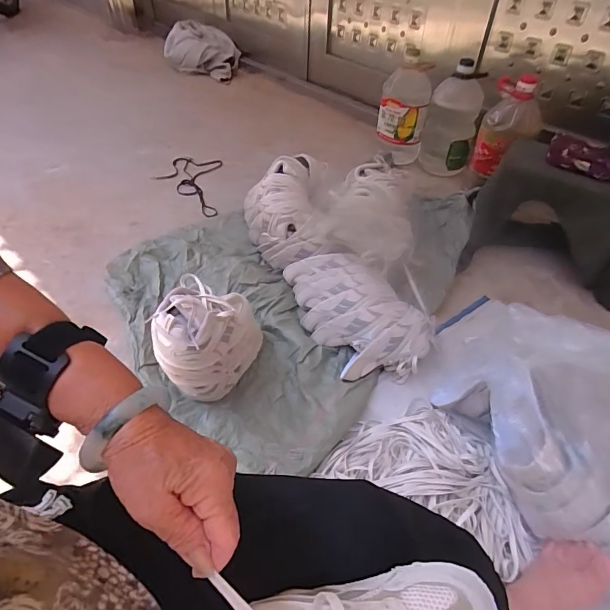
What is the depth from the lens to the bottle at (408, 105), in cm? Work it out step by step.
Edge pixels: (419, 49), (393, 161)
Physical size across the line of sight ≈ 39.4 cm
Size in the image = sqrt((419 - 393)^2 + (161 - 49)^2) = 115 px
Focal length ≈ 420 px
Depth = focal length * physical size / size in the image = 420 * 39.4 / 115 = 143.9 cm
